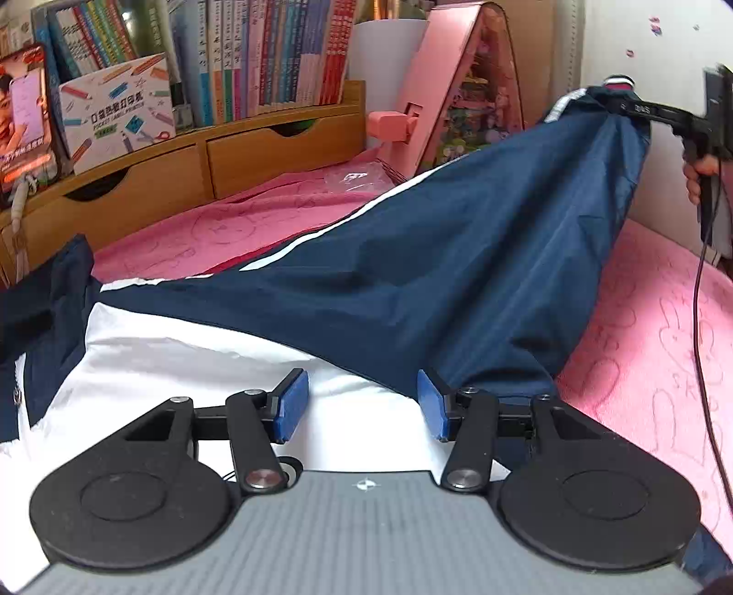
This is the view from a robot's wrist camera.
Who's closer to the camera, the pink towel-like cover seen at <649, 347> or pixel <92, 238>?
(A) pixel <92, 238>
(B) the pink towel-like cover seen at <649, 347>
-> B
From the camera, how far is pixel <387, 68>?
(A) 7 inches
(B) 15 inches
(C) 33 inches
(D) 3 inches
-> B
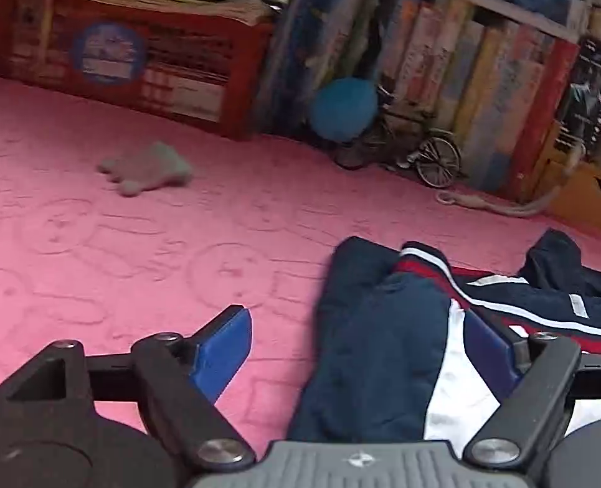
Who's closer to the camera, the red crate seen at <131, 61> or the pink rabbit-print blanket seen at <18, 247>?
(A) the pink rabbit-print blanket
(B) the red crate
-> A
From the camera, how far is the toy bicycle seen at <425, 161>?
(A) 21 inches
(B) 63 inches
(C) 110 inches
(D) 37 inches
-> A
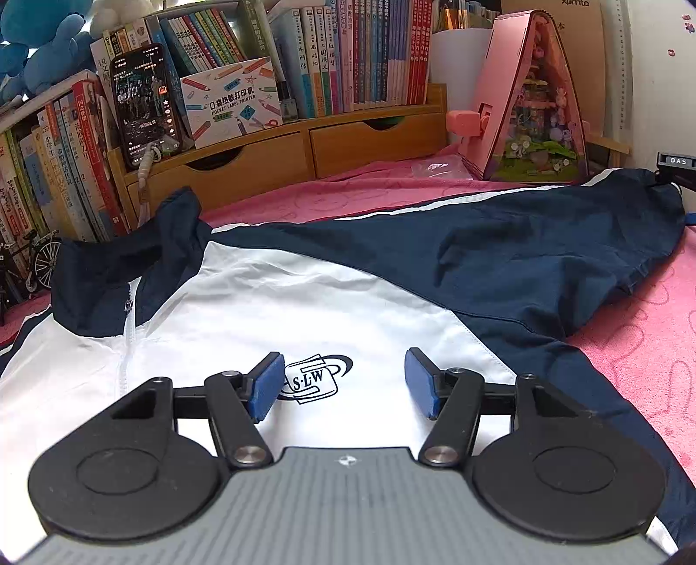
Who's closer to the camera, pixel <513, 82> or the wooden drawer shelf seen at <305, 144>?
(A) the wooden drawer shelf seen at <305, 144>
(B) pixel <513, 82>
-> B
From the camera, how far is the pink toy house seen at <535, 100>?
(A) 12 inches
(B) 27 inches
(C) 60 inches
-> A
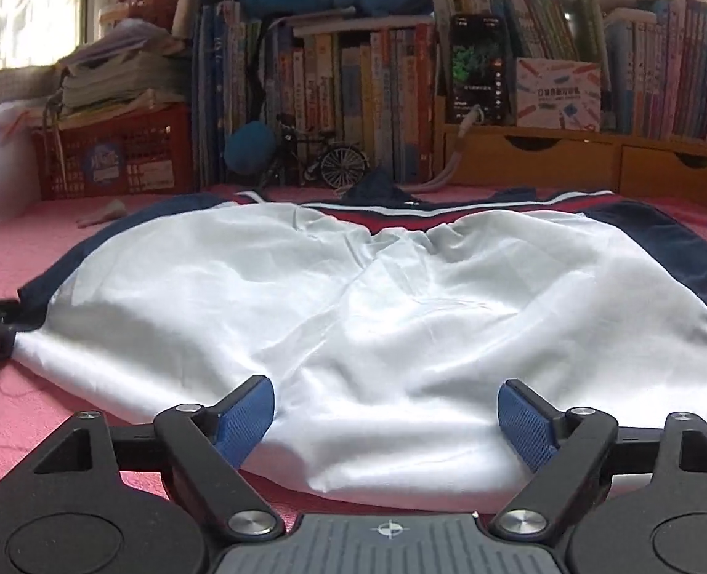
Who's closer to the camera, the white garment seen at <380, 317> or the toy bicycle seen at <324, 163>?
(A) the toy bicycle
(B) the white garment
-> B
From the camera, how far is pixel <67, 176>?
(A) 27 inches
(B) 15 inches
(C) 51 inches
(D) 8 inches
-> A
